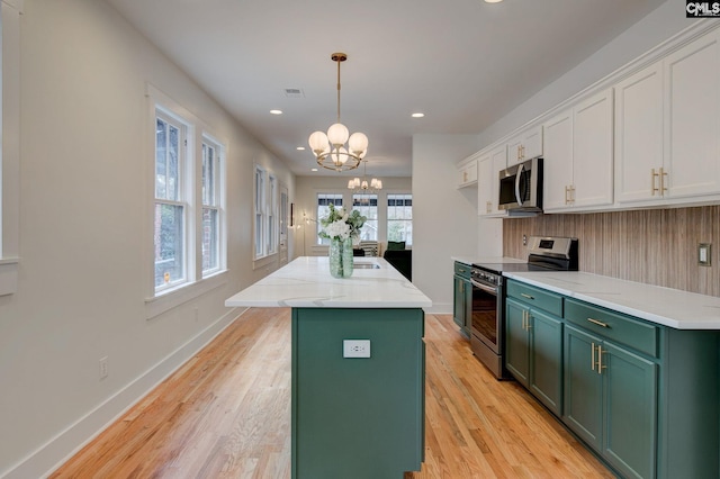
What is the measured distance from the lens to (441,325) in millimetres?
5270

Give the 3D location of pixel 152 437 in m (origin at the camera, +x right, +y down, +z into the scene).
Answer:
(-1.24, 1.19, 2.39)

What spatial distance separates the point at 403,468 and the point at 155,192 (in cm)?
280

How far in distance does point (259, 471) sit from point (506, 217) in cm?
364

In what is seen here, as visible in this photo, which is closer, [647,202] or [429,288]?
[647,202]

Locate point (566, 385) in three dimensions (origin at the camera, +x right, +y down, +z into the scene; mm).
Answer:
(1229, 867, 2381)

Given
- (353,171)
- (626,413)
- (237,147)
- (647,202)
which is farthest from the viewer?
(353,171)

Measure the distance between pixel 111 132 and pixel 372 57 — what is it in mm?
2047

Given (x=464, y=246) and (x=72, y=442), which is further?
(x=464, y=246)

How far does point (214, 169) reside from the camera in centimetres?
479

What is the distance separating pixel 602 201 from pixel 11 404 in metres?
3.41

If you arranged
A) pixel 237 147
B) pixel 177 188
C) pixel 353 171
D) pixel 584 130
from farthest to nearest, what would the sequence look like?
pixel 353 171 > pixel 237 147 > pixel 177 188 > pixel 584 130

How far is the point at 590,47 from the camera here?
10.4ft

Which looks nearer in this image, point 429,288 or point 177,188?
point 177,188

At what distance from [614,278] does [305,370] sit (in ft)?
7.58

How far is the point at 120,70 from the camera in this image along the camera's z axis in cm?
273

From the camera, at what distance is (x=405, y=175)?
35.4ft

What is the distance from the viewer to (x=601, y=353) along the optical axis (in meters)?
2.05

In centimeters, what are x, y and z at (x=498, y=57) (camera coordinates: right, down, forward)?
(116, -151, 333)

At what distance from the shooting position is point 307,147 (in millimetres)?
7168

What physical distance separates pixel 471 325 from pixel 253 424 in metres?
2.34

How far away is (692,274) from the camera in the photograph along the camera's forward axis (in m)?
2.23

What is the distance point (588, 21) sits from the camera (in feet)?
9.05
